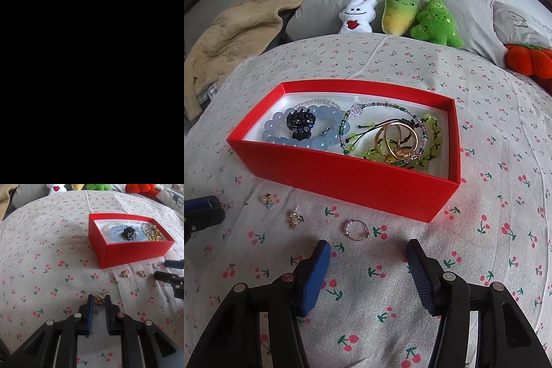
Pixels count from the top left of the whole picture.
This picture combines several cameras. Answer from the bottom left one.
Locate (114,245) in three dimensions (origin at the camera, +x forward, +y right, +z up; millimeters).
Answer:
(108, 27, 39)

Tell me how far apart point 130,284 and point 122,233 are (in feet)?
0.293

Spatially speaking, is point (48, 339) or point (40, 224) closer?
point (48, 339)

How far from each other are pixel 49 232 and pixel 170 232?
1.367 feet

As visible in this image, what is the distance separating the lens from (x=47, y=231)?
197mm

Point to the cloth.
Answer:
[35,270]

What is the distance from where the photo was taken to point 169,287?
136mm

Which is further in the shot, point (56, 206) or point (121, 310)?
point (56, 206)

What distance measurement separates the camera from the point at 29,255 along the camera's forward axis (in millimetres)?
160

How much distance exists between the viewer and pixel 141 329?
0.058 meters

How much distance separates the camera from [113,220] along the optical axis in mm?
161

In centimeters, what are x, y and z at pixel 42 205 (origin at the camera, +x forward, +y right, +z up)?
(24.7, -20.8, 27.9)

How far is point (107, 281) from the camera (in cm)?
14.1

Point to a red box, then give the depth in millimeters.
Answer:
[132, 252], 133 millimeters

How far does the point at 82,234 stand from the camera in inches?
7.45

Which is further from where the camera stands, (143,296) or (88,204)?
(88,204)

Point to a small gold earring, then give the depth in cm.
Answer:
(98,299), 12.4 cm

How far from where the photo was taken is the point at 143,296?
131 mm

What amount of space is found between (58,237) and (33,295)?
131mm

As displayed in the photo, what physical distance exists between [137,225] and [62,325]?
231mm
